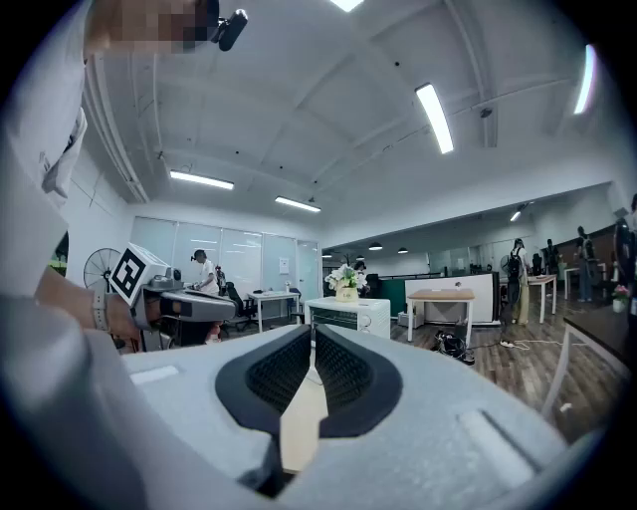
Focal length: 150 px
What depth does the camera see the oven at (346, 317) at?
around 2.4 ft

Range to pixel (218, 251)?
around 11.2 ft

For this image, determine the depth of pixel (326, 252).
around 18.4 ft

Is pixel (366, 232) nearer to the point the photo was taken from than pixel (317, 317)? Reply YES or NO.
NO

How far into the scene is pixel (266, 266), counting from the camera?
around 13.6 ft

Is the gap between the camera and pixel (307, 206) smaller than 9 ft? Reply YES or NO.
NO

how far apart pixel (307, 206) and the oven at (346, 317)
around 11.0 ft

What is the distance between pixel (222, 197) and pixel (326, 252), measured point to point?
around 12.7 ft

